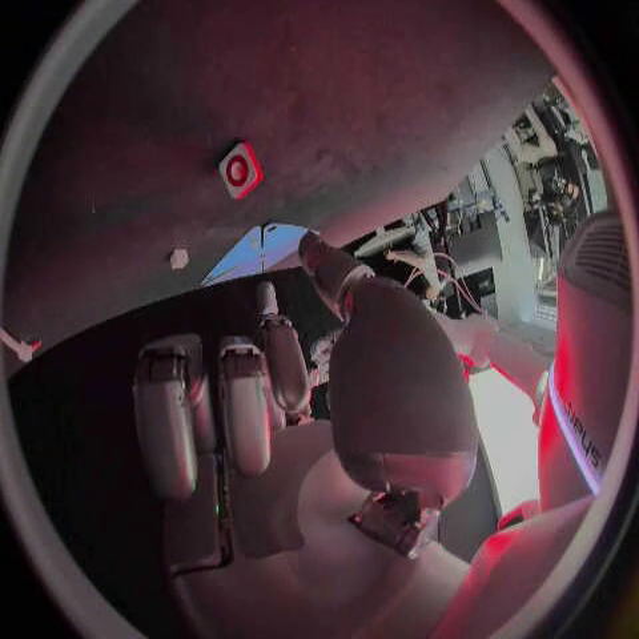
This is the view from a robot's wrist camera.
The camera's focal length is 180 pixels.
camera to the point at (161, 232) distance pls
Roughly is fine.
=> Around 5 in.
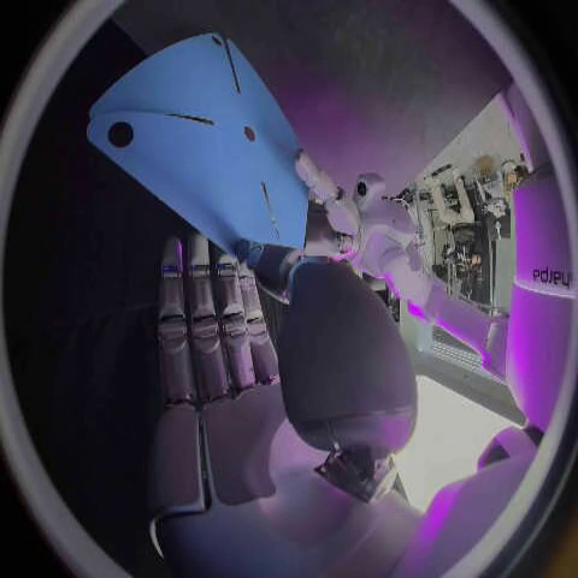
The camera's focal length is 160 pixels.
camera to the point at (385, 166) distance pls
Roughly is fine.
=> Around 15 in.
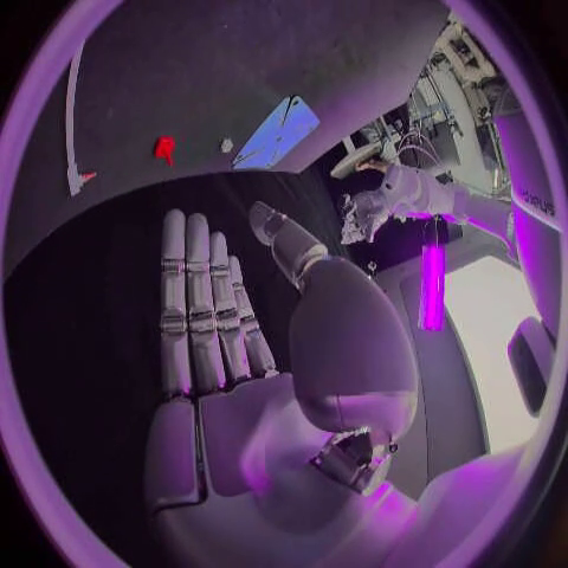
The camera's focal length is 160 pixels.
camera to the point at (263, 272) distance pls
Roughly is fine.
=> Around 36 in.
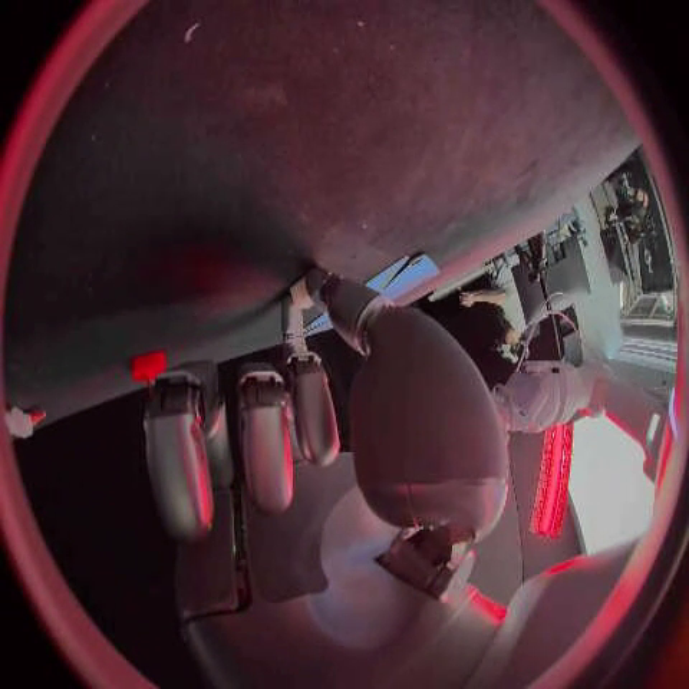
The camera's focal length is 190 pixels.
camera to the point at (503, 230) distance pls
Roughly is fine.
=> Around 8 in.
